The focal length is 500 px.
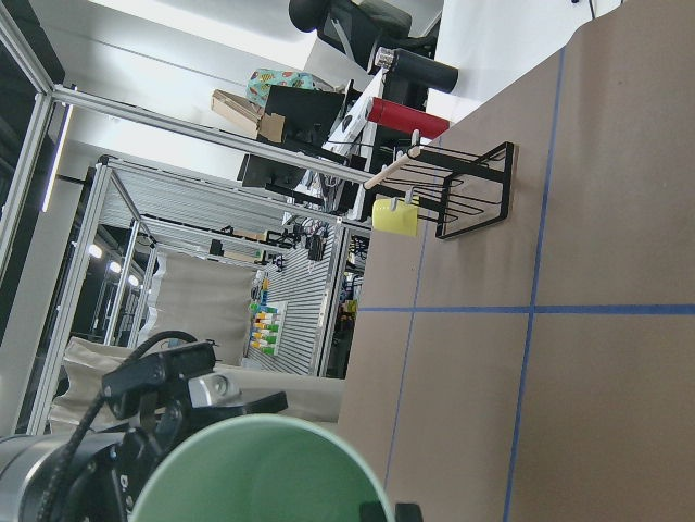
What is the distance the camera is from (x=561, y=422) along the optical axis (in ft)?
1.97

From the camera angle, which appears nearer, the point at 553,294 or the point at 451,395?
the point at 553,294

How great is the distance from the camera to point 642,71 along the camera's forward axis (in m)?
0.59

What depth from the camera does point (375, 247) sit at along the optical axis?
4.670 feet

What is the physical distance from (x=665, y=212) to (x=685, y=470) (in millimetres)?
250

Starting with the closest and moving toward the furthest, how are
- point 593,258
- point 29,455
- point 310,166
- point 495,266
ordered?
point 29,455 → point 593,258 → point 495,266 → point 310,166

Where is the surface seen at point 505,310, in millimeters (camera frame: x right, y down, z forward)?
(239, 78, 759)

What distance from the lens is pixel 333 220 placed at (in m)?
2.13

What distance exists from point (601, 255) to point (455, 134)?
0.54m

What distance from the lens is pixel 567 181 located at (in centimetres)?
68.1

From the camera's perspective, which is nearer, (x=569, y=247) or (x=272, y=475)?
(x=272, y=475)

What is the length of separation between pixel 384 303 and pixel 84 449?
996 millimetres

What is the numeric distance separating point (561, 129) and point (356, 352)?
0.86 m

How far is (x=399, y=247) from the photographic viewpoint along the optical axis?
1247 mm

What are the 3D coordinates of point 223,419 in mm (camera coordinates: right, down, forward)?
(-82, 105, 330)

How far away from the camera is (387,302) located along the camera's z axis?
1250mm

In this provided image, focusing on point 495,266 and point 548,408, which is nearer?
point 548,408

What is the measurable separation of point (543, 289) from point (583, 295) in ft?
0.25

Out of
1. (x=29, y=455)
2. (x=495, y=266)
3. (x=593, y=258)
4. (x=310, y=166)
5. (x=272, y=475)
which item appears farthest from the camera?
(x=310, y=166)

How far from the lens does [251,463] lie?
20.8 cm

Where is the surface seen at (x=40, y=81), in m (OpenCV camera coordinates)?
(-0.693, -0.402, 1.127)

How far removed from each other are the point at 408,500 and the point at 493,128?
27.51 inches

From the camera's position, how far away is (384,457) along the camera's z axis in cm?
107.2
